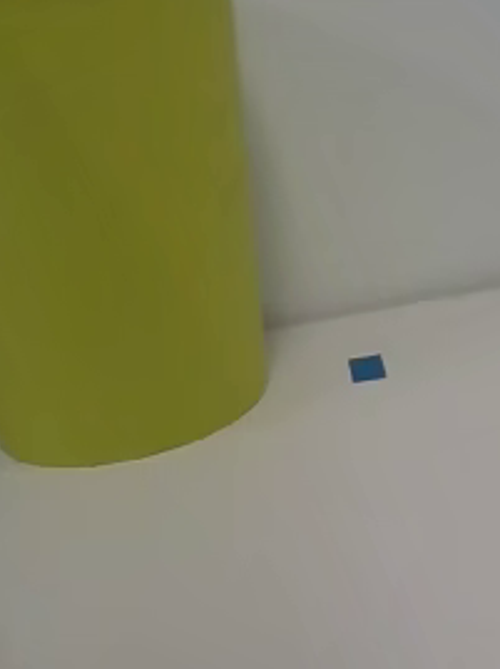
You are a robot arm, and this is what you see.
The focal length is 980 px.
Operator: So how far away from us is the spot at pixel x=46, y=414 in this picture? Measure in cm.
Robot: 49.3 cm.
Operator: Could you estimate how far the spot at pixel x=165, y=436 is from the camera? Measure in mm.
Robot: 499 mm.
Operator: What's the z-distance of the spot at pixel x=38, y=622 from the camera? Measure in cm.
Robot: 36.3 cm.
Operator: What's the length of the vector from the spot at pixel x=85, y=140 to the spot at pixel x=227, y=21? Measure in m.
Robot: 0.100 m.
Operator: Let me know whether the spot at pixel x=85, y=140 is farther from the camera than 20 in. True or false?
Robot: False.
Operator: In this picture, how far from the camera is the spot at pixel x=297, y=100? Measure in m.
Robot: 0.619 m.
